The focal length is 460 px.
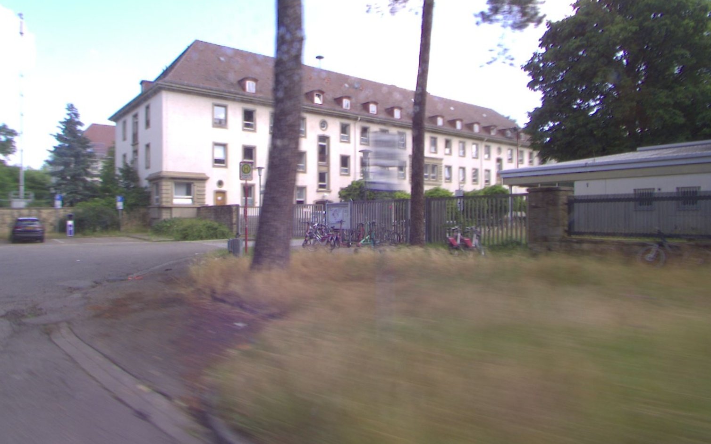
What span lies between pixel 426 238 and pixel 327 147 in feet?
101

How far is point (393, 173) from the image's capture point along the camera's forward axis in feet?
14.1

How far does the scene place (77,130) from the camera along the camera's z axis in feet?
126

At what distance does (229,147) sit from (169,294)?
3495 cm

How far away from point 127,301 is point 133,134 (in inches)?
1665

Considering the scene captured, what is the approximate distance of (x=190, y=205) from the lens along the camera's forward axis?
3937 cm

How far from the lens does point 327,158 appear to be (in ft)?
163

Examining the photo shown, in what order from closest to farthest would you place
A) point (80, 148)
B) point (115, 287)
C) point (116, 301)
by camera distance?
point (116, 301)
point (115, 287)
point (80, 148)

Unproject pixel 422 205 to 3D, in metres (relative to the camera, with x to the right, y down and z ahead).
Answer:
(2.56, -0.61, 18.32)

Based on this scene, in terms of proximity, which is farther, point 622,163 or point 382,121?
point 382,121

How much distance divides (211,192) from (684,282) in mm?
37897

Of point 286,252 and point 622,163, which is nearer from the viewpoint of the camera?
point 286,252

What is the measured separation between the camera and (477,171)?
6716cm

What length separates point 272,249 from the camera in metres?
9.32

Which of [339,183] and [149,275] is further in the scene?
[339,183]

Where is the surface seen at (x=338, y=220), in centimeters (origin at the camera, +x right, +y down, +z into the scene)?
(-89, -7, 2284)

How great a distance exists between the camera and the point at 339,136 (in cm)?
5056

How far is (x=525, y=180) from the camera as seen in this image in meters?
26.3

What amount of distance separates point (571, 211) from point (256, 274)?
11.7 meters

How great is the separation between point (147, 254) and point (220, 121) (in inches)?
1087

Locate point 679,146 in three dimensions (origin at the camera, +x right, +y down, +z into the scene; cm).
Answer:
(1644, -370, 2511)

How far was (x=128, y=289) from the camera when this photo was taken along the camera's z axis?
1011 centimetres

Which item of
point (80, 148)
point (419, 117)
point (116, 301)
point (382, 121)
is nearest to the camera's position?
point (116, 301)
